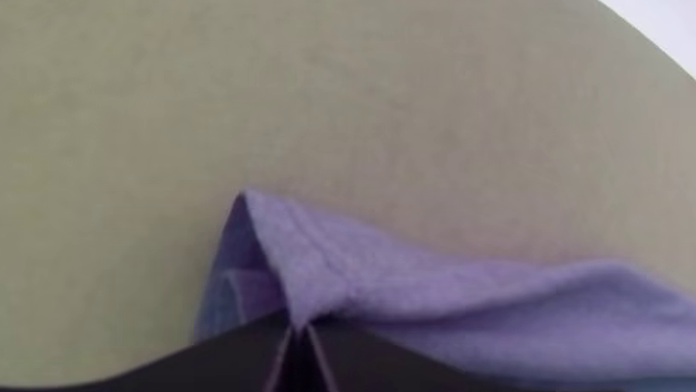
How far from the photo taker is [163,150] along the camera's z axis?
18.7 cm

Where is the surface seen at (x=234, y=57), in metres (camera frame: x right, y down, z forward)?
(-0.049, -0.061, 0.203)

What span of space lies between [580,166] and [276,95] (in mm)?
179

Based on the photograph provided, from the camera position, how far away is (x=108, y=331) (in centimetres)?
17.0

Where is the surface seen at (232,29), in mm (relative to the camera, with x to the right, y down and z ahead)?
(-50, -75, 204)

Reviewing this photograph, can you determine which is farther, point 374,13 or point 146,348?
point 374,13

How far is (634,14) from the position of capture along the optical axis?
32.1 centimetres

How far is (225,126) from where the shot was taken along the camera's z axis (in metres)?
0.20

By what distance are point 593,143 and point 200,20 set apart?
9.08 inches

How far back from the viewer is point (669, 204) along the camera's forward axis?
0.29 metres

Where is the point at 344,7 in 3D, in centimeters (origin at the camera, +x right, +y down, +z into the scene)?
(0.0, -9.1, 22.4)

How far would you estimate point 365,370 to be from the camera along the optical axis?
0.209 feet

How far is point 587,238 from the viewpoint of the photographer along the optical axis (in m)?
0.26

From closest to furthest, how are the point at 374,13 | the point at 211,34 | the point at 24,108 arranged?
the point at 24,108, the point at 211,34, the point at 374,13

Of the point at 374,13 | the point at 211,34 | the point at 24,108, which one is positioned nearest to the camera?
the point at 24,108

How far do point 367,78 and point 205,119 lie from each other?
0.252 feet

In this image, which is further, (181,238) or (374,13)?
(374,13)

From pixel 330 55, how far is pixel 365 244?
8.7 cm

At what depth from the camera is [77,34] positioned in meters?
0.18

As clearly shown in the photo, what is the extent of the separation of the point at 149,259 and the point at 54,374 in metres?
0.06

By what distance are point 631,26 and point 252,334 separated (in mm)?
358

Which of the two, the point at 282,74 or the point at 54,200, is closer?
the point at 54,200

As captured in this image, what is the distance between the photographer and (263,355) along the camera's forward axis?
0.07m
